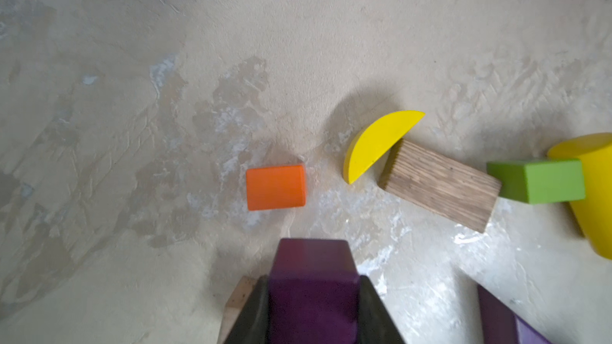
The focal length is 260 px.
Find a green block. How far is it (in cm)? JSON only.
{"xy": [538, 181], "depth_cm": 12.5}
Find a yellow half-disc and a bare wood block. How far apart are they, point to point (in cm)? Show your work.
Yellow half-disc: at (376, 145), depth ~ 13.0 cm
Bare wood block: at (440, 184), depth ~ 13.7 cm
Difference in the image plane ~ 4.1 cm
Depth difference = 13.7 - 13.0 = 0.7 cm
Total distance = sqrt(difference in the image plane**2 + depth difference**2) = sqrt(4.1**2 + 0.7**2) = 4.2 cm
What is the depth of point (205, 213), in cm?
15.2
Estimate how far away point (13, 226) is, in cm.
15.3
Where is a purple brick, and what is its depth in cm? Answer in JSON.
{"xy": [313, 276], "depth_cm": 8.3}
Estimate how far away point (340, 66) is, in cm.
15.2
